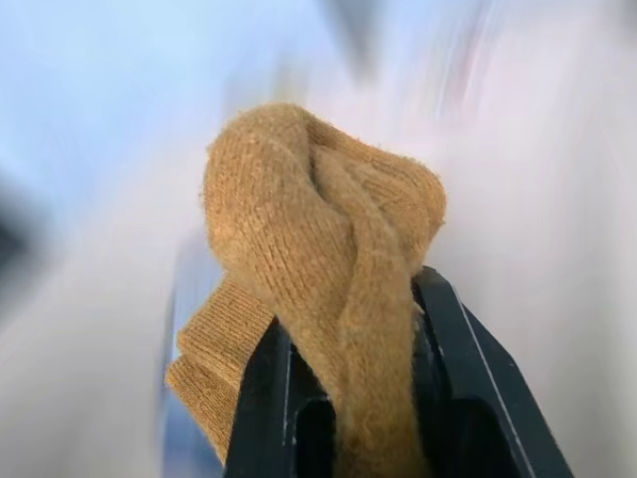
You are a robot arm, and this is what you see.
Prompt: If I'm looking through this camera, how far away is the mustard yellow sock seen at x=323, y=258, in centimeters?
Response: The camera is 6.4 centimeters from the mustard yellow sock seen at x=323, y=258.

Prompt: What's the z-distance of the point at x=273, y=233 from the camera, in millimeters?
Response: It's about 65 millimeters away.

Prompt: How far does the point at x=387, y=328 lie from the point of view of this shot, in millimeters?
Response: About 61 millimeters.

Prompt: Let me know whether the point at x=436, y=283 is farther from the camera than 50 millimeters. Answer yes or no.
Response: Yes.

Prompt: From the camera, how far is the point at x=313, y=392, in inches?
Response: Depth: 2.3 inches.

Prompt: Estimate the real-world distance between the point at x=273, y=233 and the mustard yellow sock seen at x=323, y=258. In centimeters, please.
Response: Looks like 0.9 centimeters.

